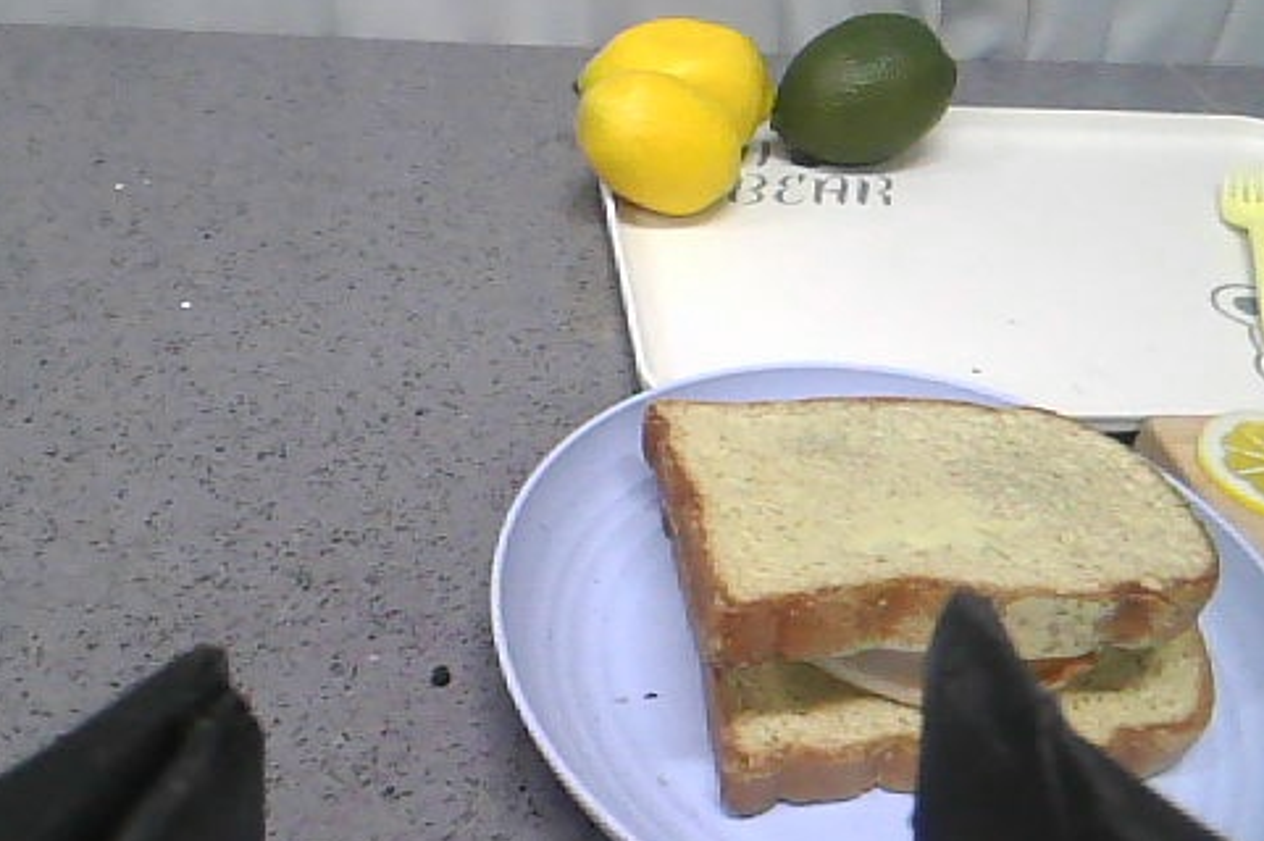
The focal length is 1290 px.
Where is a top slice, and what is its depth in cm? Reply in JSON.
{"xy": [829, 519], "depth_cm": 33.4}
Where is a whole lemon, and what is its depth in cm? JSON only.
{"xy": [658, 140], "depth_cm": 53.7}
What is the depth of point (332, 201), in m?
0.570
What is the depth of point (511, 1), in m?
0.720
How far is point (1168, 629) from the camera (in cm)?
32.3
